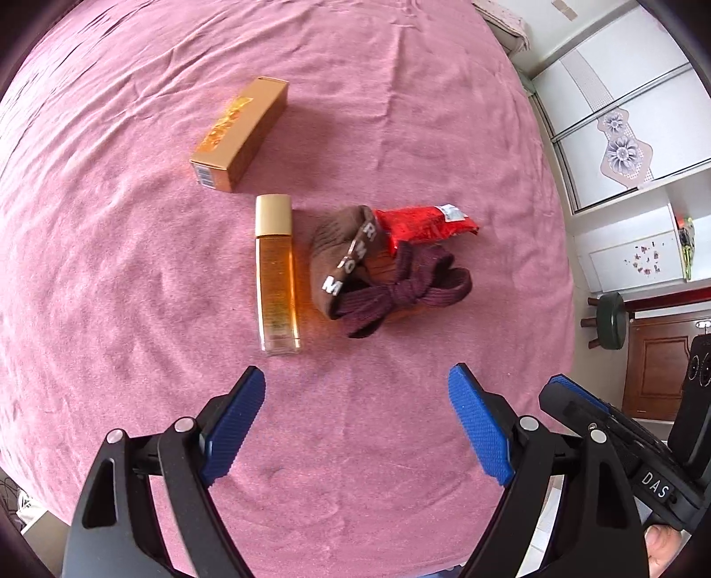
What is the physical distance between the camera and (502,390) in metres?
0.266

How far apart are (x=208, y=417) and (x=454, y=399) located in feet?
0.320

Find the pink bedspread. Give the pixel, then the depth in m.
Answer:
[133, 276], 0.172 m

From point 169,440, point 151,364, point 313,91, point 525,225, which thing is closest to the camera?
point 169,440

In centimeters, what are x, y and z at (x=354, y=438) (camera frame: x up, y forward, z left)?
(-12.0, 21.1, 0.2)

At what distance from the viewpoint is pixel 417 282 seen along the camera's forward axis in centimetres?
18.9

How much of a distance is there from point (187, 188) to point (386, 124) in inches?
8.62

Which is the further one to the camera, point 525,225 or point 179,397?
point 525,225

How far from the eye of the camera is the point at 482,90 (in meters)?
0.344

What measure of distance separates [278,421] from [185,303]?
4.73 inches

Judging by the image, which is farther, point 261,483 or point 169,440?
point 261,483

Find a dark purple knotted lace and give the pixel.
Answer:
(400, 289)

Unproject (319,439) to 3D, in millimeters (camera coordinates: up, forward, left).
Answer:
(-118, 204, 31)

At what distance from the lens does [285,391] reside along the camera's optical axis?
0.659ft

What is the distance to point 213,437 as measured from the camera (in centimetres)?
6.7

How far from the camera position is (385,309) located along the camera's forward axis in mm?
193

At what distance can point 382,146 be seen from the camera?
0.843 ft

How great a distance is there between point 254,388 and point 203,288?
0.126 meters

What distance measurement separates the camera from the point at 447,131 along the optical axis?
29.3cm

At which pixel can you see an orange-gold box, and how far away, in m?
[240, 133], 0.178 m

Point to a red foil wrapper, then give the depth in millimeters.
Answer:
(422, 224), 222 millimeters

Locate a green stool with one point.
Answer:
(613, 318)
